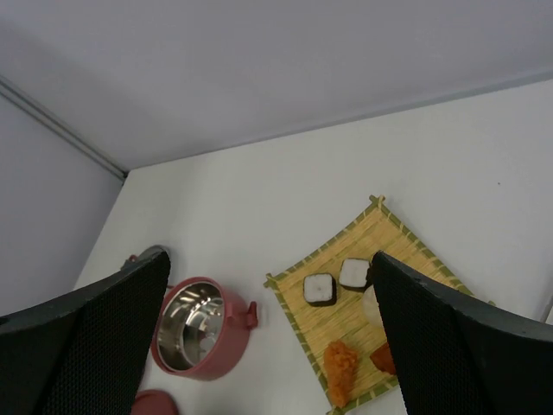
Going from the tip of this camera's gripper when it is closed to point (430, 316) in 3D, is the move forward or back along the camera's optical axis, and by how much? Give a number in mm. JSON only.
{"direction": "back", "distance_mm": 52}

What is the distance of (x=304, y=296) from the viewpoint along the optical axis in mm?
471

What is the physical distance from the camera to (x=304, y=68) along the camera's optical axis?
23.20 inches

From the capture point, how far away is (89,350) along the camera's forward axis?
0.09m

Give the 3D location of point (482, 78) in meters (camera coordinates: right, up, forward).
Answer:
(0.331, 0.212, 0.537)

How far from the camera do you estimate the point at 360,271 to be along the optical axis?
45.2 cm

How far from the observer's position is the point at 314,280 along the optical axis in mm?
477

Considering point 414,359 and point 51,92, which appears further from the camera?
point 51,92

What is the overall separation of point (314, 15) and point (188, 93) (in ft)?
1.02

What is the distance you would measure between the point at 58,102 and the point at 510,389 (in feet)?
3.22

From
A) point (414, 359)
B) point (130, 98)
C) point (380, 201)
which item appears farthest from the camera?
point (130, 98)

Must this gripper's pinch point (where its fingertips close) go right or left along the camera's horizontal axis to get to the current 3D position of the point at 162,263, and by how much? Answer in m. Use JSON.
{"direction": "left", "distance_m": 0.044}

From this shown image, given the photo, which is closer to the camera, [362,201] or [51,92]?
[362,201]

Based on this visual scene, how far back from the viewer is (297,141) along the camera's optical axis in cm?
68.9

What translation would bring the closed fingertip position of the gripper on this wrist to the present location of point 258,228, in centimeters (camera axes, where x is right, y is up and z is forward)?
(-2.9, -1.3, 46.9)

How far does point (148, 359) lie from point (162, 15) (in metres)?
0.58

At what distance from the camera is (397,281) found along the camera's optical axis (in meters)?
0.12

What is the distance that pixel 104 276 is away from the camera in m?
0.78

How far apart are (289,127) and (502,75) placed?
0.38 meters

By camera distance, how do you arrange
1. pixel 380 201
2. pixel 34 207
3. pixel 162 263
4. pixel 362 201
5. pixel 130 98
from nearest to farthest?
1. pixel 162 263
2. pixel 380 201
3. pixel 362 201
4. pixel 130 98
5. pixel 34 207

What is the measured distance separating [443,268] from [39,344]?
1.435 ft

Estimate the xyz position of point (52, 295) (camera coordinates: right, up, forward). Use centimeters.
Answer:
(-56.2, -21.2, 83.9)

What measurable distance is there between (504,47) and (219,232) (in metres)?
0.55

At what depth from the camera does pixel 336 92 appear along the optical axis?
62.0 cm

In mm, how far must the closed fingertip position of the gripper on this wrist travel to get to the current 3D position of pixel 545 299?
372

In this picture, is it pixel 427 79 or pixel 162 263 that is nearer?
pixel 162 263

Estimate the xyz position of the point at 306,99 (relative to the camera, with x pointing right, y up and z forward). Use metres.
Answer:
(0.057, 0.213, 0.650)
